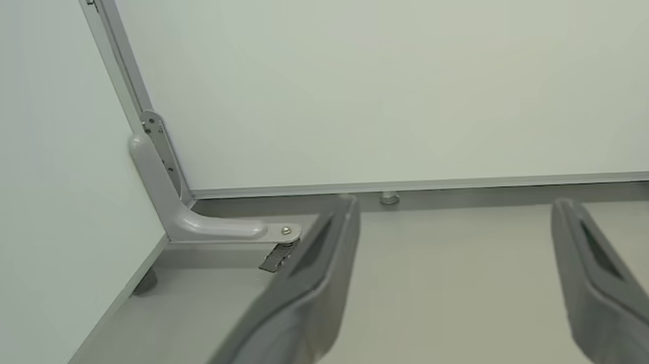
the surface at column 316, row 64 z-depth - 0.79 m.
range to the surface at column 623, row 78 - 0.70 m.
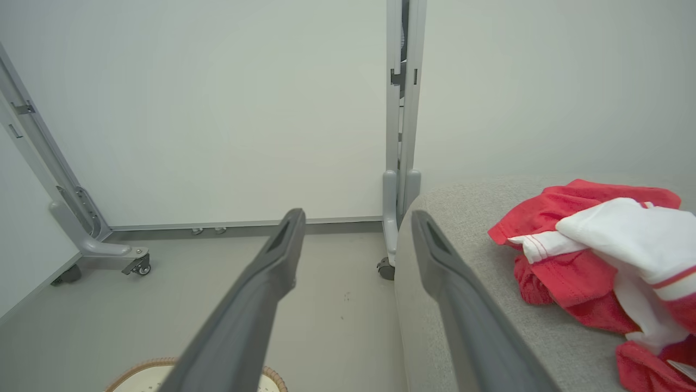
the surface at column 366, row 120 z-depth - 0.70 m.
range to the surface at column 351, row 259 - 0.79 m.
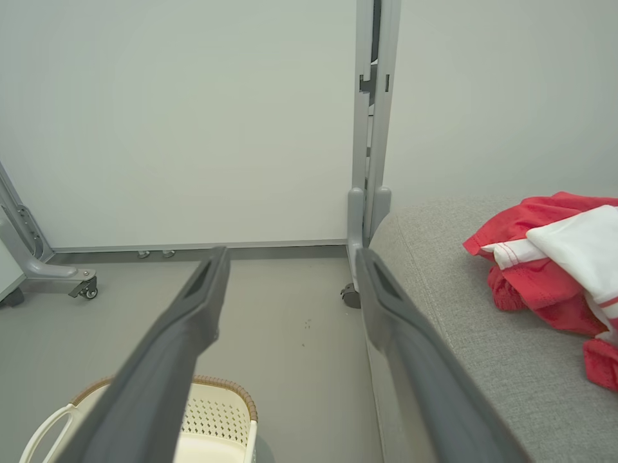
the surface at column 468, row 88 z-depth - 0.71 m.
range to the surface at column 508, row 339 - 0.29 m.
